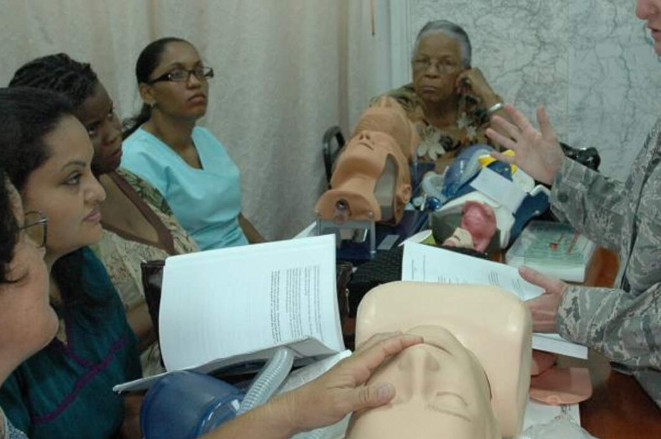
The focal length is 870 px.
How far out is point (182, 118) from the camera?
296cm

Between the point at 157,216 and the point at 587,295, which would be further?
the point at 157,216

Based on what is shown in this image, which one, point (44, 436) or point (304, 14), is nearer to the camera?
point (44, 436)

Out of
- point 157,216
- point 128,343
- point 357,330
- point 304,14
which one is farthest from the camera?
point 304,14

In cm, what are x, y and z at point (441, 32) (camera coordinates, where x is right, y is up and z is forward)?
(48, 81, 377)

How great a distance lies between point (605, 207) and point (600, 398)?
19.3 inches

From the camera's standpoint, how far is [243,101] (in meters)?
4.20

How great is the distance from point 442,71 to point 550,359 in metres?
2.22

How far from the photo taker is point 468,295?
144 cm

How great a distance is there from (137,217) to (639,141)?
101 inches

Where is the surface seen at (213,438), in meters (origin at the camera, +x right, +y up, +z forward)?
(-0.17, -0.31, 1.24)

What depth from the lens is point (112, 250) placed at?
2.13m

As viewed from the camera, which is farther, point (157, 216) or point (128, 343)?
point (157, 216)

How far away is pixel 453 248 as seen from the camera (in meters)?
2.10

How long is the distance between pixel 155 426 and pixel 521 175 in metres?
1.53

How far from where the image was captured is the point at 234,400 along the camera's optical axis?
1.43 m

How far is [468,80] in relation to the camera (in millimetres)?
3724

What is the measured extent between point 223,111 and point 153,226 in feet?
6.32

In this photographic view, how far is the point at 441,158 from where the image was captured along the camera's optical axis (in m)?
3.58

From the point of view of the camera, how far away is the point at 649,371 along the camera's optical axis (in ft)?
5.59

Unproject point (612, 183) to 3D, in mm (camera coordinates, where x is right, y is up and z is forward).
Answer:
(648, 83, 1981)

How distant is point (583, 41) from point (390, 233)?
5.99 ft

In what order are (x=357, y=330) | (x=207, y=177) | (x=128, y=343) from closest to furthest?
(x=357, y=330)
(x=128, y=343)
(x=207, y=177)
